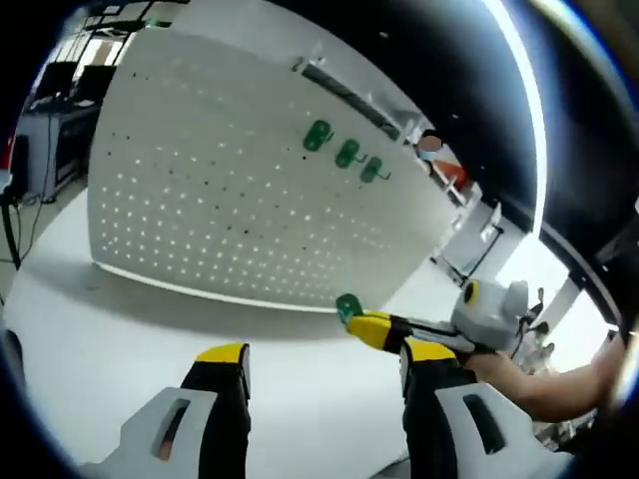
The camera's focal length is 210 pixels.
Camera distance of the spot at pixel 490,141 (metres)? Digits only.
2.226

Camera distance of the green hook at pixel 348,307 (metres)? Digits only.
0.203

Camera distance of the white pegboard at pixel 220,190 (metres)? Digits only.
0.243

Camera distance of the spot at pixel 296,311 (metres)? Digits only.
0.439

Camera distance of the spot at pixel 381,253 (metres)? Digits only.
0.436

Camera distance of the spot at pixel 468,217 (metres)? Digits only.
4.465

